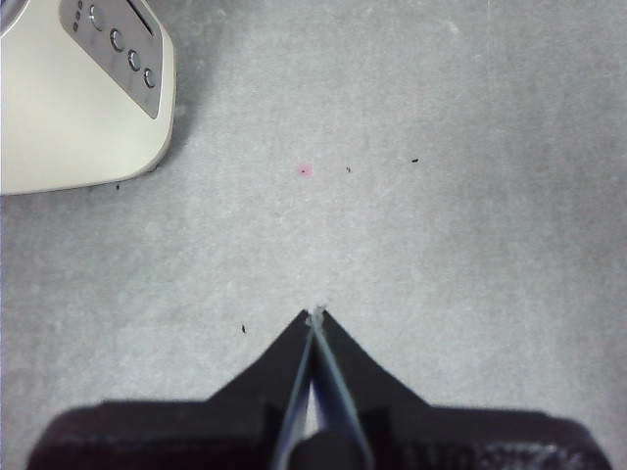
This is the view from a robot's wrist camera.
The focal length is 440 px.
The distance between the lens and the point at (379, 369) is 9.4 centimetres.
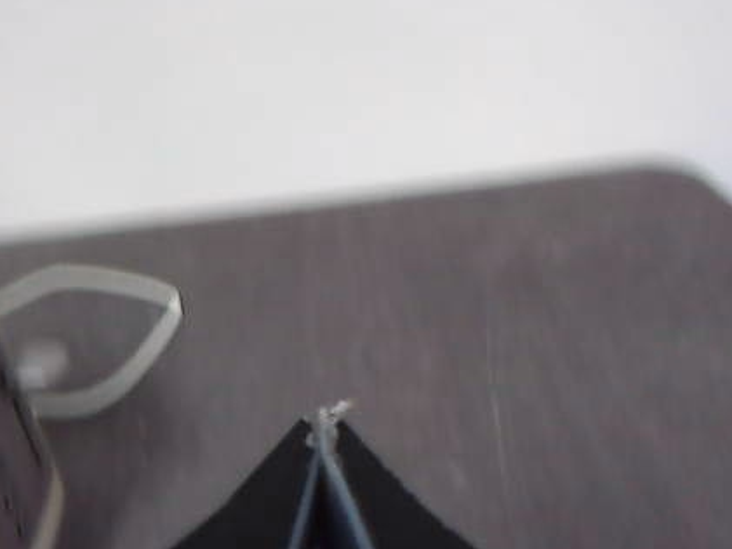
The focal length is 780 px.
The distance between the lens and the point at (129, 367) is 59.0 centimetres.
